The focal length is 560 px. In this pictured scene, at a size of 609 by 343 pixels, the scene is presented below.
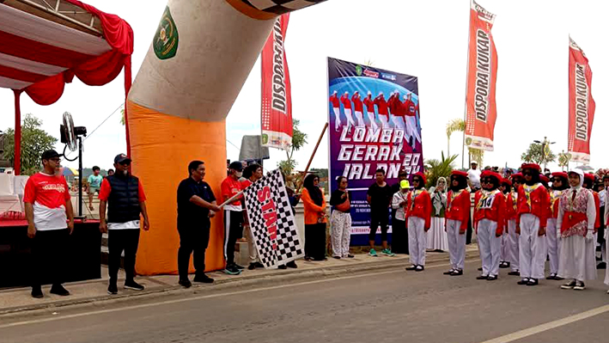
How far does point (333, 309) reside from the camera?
22.0ft

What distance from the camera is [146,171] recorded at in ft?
28.7

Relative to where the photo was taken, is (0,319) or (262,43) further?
(262,43)

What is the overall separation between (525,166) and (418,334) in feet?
16.1

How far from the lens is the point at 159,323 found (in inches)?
233

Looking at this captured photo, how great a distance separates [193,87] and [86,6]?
265 centimetres

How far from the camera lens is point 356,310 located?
6.59 meters

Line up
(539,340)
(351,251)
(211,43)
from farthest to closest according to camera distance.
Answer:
(351,251), (211,43), (539,340)

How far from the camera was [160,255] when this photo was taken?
28.5 ft

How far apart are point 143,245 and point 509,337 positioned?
18.5 feet

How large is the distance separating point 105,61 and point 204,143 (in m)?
3.49

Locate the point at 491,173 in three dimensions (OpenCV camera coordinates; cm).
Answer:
(320, 3, 955)

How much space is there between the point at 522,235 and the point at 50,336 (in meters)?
7.20

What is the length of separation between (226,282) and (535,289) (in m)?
4.67

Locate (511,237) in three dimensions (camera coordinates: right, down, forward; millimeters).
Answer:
(3861, 1233, 10422)

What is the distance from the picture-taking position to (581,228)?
334 inches

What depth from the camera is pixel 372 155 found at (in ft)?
43.2

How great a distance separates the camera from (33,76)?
12930 millimetres

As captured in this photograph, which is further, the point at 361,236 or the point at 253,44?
the point at 361,236

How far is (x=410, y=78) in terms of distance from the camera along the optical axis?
14281 millimetres

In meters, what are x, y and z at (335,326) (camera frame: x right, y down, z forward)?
(0.32, 1.61, 5.81)

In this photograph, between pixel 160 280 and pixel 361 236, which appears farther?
pixel 361 236

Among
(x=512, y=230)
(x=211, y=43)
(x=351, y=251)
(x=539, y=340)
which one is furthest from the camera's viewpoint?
(x=351, y=251)
